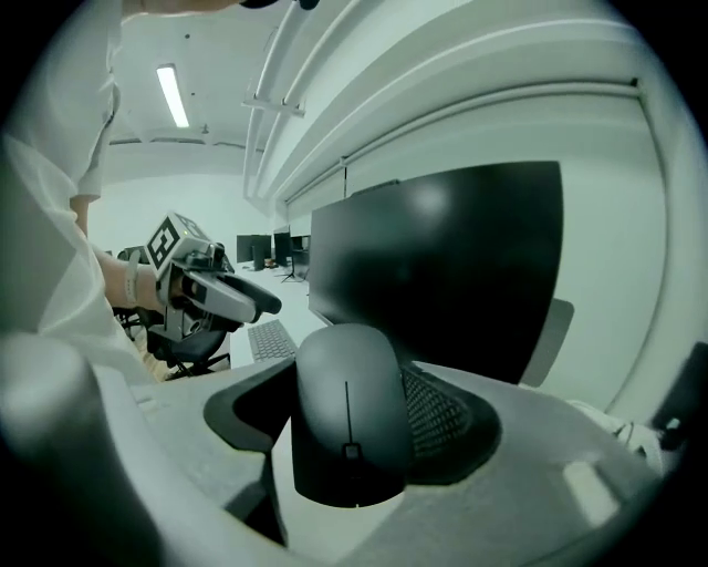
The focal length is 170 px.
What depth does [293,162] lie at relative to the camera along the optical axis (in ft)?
5.064

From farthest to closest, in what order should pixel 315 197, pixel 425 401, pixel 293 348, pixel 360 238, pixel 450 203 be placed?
pixel 315 197 → pixel 293 348 → pixel 360 238 → pixel 450 203 → pixel 425 401

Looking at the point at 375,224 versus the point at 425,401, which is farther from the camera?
the point at 375,224

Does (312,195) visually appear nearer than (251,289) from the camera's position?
No

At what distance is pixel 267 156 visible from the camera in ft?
4.590

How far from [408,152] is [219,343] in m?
1.761

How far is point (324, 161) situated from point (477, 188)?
1.467m

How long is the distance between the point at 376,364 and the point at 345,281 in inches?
11.32

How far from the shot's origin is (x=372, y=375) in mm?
79

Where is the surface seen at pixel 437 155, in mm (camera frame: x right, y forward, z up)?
(411, 638, 600)

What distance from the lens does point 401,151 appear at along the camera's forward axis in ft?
2.602

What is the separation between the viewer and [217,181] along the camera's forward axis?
2339 millimetres

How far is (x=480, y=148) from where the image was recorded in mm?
477

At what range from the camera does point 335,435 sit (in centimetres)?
6.1

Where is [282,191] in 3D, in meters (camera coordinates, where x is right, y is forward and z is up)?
(-0.954, 2.053, 1.242)

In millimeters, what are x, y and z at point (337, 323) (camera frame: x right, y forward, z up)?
(-34, 407, -107)

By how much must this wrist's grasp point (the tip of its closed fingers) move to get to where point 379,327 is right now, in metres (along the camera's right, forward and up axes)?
(0.058, 0.184, -0.030)

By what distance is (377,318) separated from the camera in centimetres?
29.3

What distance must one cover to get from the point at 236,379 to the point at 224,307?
0.435 ft

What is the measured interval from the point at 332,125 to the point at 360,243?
1262 millimetres

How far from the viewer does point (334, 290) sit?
0.410 m

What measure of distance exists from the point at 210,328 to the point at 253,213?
3.431 metres

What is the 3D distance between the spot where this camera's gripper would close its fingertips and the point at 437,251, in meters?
0.172

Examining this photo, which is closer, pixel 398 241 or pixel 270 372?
pixel 270 372

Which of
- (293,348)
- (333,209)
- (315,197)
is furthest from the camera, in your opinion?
(315,197)

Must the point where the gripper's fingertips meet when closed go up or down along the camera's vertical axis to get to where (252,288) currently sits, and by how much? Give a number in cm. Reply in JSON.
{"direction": "up", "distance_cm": 4.2}

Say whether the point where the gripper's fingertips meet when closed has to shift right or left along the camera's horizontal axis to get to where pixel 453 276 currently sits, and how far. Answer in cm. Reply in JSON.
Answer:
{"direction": "right", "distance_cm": 12.9}
